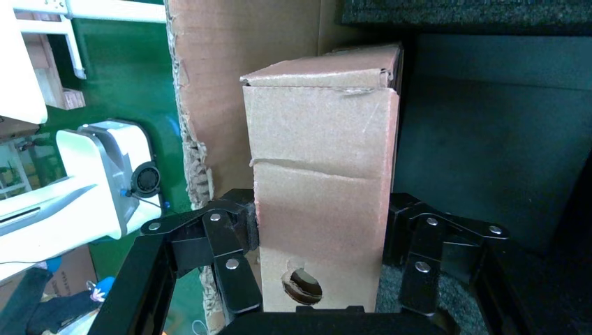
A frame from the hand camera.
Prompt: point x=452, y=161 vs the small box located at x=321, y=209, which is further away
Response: Point x=452, y=161

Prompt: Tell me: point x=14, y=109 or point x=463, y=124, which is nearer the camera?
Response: Point x=463, y=124

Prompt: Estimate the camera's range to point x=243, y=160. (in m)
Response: 0.193 metres

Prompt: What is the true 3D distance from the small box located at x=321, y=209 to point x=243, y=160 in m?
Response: 0.080 metres

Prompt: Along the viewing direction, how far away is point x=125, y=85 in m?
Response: 1.664 metres

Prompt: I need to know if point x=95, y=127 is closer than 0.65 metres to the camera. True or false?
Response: False

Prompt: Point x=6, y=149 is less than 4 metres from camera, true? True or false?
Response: True

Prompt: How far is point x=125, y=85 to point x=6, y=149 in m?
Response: 1.872 metres

